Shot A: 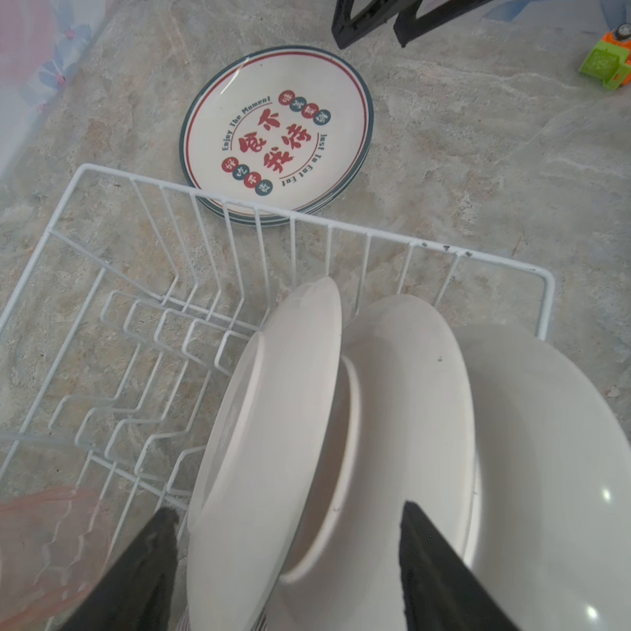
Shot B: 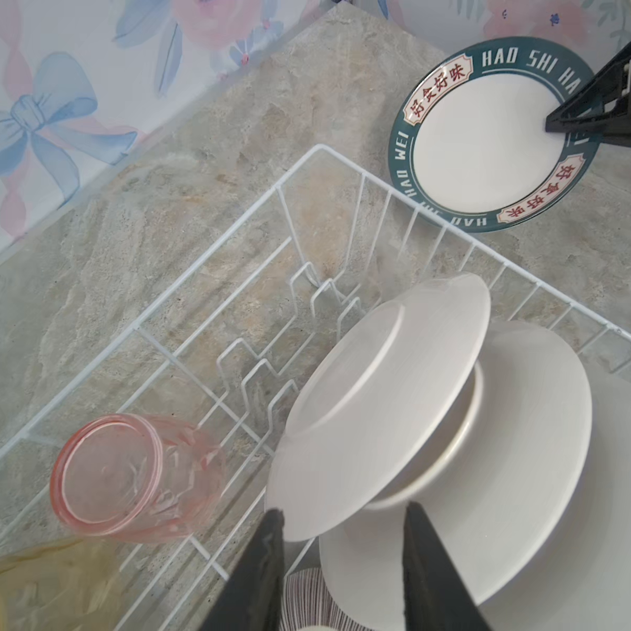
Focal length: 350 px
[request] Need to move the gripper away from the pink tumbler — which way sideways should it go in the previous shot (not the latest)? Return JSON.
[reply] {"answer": "right"}
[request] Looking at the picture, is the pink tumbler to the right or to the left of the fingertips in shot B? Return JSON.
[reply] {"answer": "left"}
